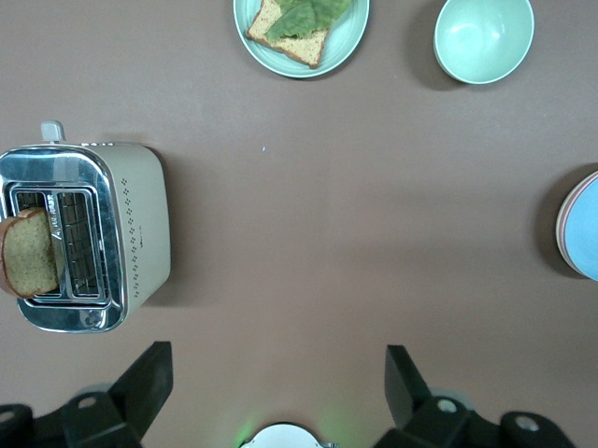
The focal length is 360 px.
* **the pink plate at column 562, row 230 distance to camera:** 58.2 centimetres
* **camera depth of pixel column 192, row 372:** 68.9 centimetres
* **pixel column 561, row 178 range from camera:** 58.9 centimetres
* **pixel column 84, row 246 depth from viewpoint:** 47.2 centimetres
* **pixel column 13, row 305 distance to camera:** 66.6 centimetres
